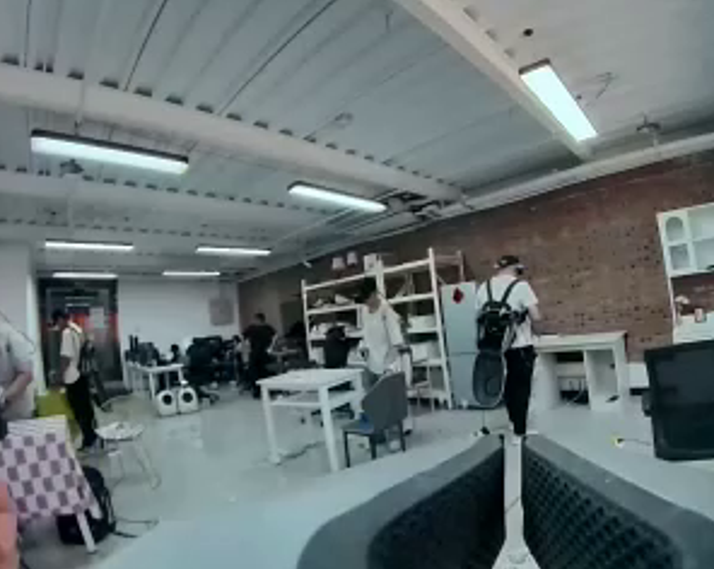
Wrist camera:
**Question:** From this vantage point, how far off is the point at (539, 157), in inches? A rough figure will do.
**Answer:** 171 in

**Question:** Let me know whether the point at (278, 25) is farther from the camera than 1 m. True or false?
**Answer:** true

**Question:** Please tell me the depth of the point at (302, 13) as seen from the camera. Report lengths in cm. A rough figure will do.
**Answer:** 216 cm

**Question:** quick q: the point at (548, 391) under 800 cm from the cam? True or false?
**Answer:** true

